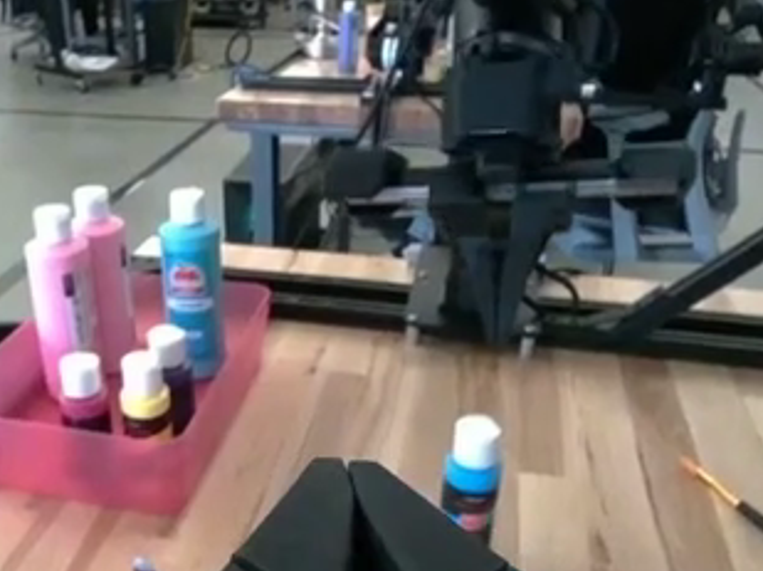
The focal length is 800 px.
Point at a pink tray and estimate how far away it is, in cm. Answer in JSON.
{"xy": [25, 453], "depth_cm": 55.4}
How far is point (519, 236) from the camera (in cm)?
40.7
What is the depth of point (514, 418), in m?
0.65
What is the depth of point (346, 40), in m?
2.02
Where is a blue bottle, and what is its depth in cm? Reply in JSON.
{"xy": [188, 238], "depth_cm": 64.7}
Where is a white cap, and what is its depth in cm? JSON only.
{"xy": [80, 364], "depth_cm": 54.2}
